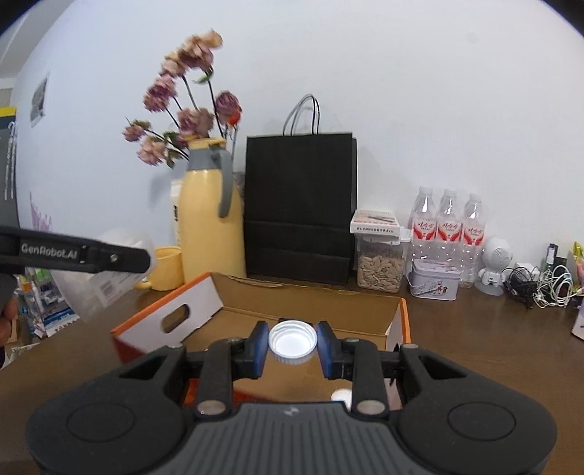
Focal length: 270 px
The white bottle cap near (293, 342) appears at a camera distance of 11.8 cm.
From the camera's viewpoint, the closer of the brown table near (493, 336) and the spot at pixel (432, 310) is the brown table near (493, 336).
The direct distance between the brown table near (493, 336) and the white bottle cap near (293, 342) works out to 44.4 cm.
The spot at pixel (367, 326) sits 40.3 cm from the camera.
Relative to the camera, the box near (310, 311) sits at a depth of 42.8 cm.
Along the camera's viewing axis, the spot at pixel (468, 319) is 43.0 cm out.
